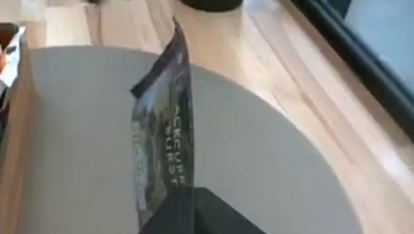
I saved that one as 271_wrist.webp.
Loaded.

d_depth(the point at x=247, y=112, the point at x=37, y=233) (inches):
4.7
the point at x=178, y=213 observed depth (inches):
3.4
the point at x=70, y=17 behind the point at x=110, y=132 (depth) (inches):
4.7
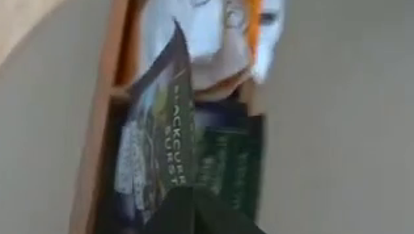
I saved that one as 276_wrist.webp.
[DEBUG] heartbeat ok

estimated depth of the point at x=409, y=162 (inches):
10.9
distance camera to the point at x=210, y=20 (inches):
7.3
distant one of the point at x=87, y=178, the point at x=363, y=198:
point at x=363, y=198
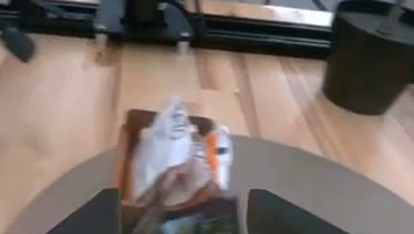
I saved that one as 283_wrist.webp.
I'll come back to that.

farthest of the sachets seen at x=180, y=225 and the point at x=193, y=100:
point at x=193, y=100
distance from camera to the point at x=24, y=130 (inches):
15.0
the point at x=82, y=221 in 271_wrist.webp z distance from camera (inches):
10.4
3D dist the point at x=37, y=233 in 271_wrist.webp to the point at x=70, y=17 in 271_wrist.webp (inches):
10.6
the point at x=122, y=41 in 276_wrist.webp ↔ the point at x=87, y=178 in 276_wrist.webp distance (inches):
2.9
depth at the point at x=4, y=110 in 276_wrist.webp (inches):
9.4
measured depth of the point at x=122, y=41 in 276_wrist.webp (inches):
8.6
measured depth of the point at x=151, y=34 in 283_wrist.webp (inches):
21.5
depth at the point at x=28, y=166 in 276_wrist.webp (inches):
9.1
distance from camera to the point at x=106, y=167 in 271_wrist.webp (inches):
11.9
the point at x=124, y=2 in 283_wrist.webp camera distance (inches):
23.7
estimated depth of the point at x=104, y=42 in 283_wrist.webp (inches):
21.0
